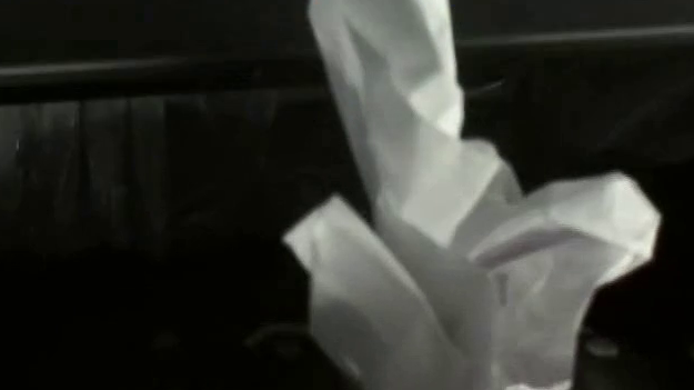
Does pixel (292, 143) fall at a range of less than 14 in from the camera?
nope
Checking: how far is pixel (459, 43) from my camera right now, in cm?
15.8 cm from the camera.
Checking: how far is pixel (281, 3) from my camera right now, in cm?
It's roughly 15.2 cm from the lens.
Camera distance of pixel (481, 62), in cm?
Maybe 16.2 cm.
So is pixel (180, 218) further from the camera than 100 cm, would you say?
nope
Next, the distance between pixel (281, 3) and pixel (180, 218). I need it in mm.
Around 381 mm, point to point.
